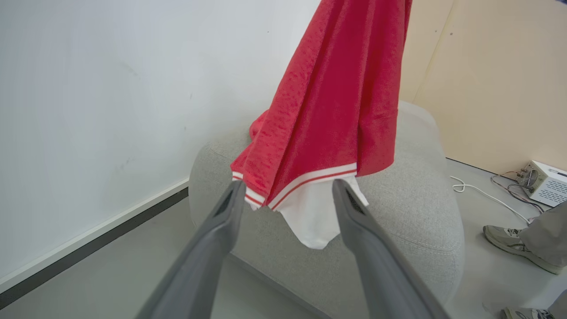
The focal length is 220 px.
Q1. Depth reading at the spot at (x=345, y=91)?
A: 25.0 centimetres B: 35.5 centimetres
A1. A

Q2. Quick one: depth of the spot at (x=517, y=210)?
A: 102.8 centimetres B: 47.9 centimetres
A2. A

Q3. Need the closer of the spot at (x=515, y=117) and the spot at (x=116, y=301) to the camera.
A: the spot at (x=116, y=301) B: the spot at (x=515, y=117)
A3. A

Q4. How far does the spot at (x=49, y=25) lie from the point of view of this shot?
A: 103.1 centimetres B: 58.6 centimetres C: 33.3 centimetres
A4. C

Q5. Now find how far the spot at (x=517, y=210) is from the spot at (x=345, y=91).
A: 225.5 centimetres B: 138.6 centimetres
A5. B

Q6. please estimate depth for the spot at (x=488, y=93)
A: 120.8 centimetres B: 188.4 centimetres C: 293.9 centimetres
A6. A

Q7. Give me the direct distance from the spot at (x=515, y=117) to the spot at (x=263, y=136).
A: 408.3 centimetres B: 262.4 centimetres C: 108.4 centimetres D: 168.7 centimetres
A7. D

